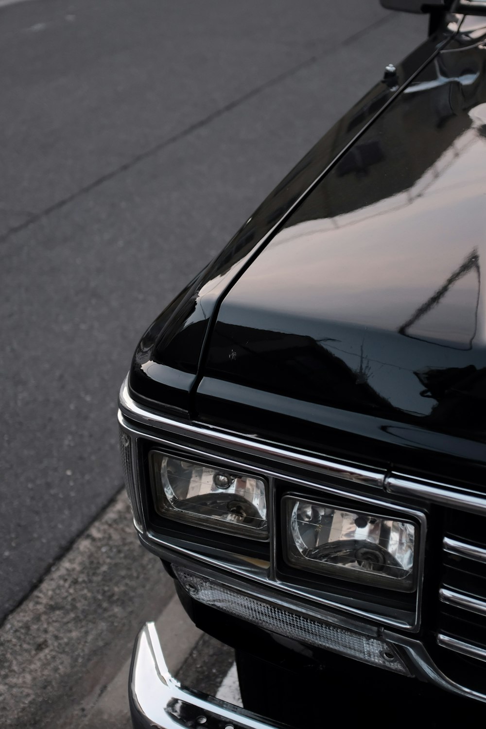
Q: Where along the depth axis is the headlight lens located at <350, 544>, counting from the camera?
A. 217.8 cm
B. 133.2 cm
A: B
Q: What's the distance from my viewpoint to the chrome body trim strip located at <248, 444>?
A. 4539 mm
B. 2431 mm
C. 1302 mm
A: C
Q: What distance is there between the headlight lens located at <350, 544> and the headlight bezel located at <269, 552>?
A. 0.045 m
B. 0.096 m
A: B
